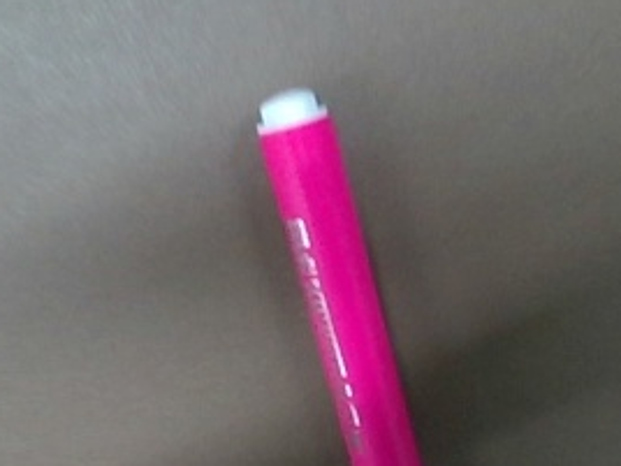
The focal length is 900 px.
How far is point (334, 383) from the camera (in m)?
0.198
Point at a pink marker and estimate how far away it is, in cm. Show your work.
Position in the image: (300, 144)
Endpoints: (328, 379), (395, 361)
Span in the image = sqrt((395 - 328)^2 + (379 - 361)^2) = 69 px
Real span: about 1.5 cm
Depth = focal length * real span / span in the image = 900 * 1.5 / 69 = 19.6 cm
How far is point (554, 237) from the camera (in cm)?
20.1
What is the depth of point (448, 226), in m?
0.198
